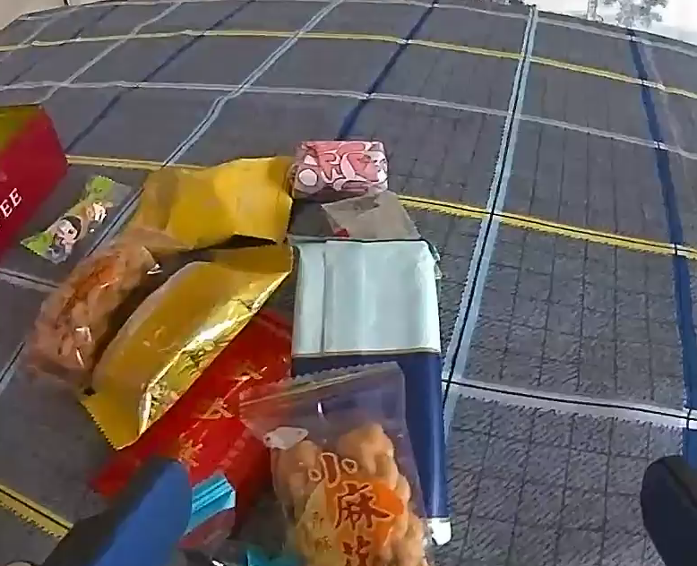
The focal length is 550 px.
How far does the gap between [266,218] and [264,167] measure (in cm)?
4.2

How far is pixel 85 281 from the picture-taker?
0.243 metres

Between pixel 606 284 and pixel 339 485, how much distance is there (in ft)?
0.556

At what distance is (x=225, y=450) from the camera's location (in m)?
0.192

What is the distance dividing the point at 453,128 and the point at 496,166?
0.048 meters

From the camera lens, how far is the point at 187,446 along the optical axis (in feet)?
0.636

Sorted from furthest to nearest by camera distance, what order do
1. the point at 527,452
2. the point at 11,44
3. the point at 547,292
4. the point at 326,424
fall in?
the point at 11,44, the point at 547,292, the point at 527,452, the point at 326,424

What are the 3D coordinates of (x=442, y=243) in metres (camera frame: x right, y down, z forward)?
(0.047, -0.020, 0.276)

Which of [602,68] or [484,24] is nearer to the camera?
[602,68]

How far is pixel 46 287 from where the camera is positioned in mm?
274

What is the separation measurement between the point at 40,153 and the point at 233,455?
25.6 cm

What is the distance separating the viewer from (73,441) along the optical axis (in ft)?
0.684

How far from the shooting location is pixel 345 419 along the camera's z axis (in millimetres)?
172

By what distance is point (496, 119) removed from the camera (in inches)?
13.99

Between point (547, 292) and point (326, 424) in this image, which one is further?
point (547, 292)

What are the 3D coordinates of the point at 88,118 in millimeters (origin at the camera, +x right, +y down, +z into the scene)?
(-216, -133, 402)

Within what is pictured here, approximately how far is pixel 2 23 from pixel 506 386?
1.649 metres

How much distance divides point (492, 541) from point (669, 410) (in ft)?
0.313

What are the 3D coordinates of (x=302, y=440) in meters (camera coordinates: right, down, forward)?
(-0.015, 0.049, 0.168)

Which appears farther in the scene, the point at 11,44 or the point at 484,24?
the point at 11,44

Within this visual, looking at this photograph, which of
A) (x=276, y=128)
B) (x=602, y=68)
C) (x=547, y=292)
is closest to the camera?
(x=547, y=292)

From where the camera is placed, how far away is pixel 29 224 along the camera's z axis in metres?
0.316

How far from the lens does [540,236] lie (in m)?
0.275
